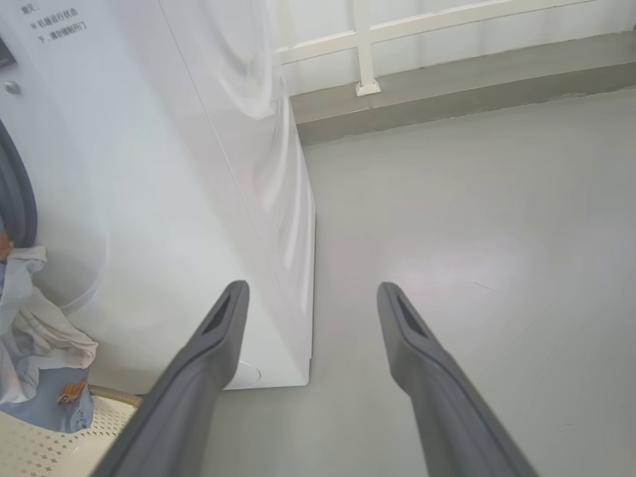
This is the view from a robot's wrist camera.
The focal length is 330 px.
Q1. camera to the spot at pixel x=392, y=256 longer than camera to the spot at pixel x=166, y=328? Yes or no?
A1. Yes.

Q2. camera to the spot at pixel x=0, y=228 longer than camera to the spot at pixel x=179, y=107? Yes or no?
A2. Yes.

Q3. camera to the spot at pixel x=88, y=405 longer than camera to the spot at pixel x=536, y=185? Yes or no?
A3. No.

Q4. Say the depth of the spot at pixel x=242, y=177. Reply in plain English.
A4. Roughly 290 mm.

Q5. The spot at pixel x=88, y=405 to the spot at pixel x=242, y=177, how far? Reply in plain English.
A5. 331 mm

